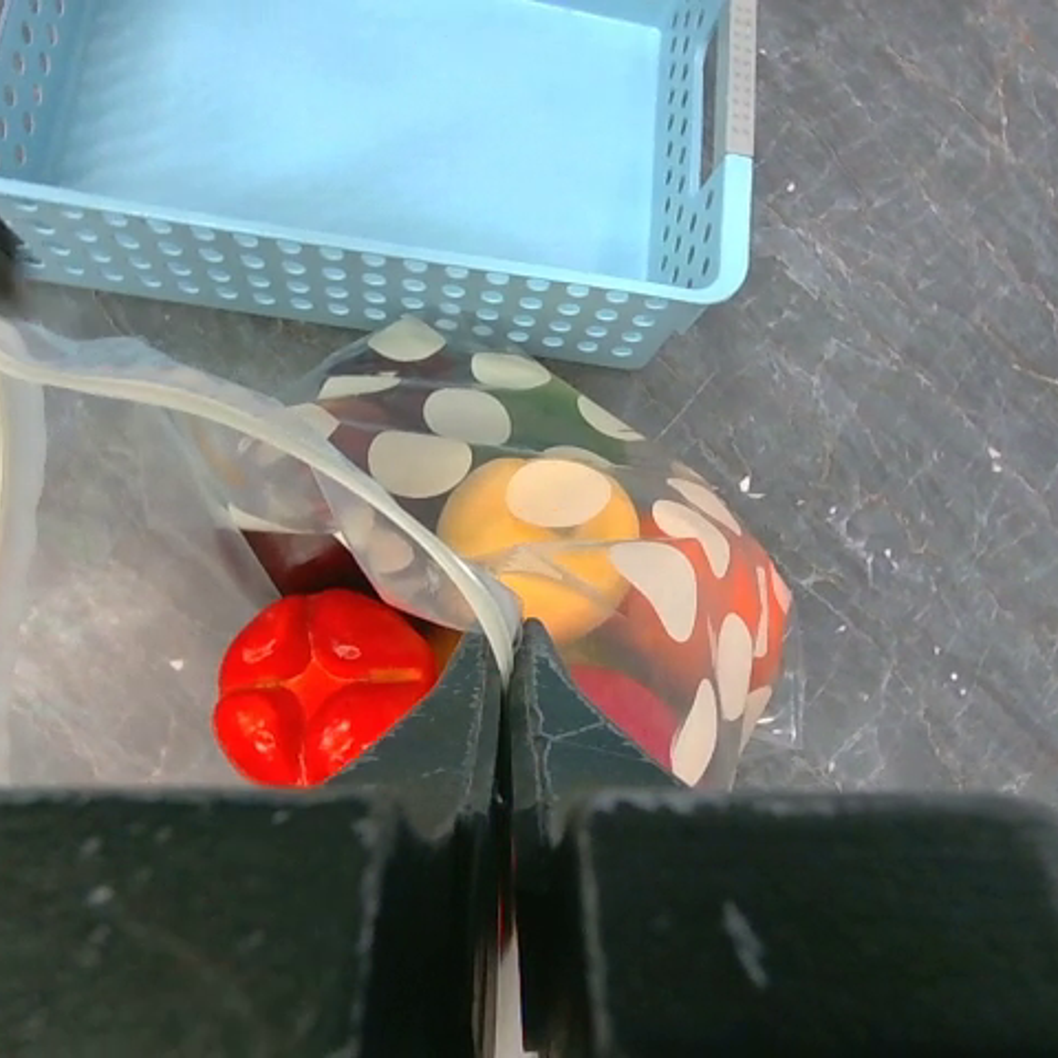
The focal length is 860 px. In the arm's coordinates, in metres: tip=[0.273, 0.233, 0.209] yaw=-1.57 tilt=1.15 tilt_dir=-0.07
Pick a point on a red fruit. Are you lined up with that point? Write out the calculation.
Red fruit: at (633, 706)
Going straight down, the gripper lands at: (507, 629)
Error right in the picture ≈ 0.036 m
Error up in the picture ≈ -0.010 m
Picture right, in the arm's axes = (cos(yaw), sin(yaw)) = (cos(-1.57), sin(-1.57)) = (0.001, -1.000)
Picture up, in the arm's axes = (-sin(yaw), cos(yaw)) = (1.000, 0.001)
Move = error right × picture right + error up × picture up = 0.036 × (0.001, -1.000) + (-0.010) × (1.000, 0.001) = (-0.010, -0.036) m
Target = tip + move = (0.273, 0.233) + (-0.010, -0.036) = (0.263, 0.197) m
Length of the move = √((-0.010)² + (-0.036)²) = 0.037 m
Lined up (within 0.02 m)? 0.037 ≥ 0.02, so no
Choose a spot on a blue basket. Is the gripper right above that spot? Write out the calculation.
Blue basket: at (501, 170)
Going straight down, the gripper lands at: (507, 629)
Error right in the picture ≈ 0.026 m
Error up in the picture ≈ 0.241 m
Picture right, in the arm's axes = (cos(yaw), sin(yaw)) = (cos(-1.57), sin(-1.57)) = (0.001, -1.000)
Picture up, in the arm's axes = (-sin(yaw), cos(yaw)) = (1.000, 0.001)
Move = error right × picture right + error up × picture up = 0.026 × (0.001, -1.000) + 0.241 × (1.000, 0.001) = (0.241, -0.026) m
Target = tip + move = (0.273, 0.233) + (0.241, -0.026) = (0.514, 0.207) m
Length of the move = √(0.241² + (-0.026)²) = 0.242 m
Lined up (within 0.02 m)? 0.242 ≥ 0.02, so no
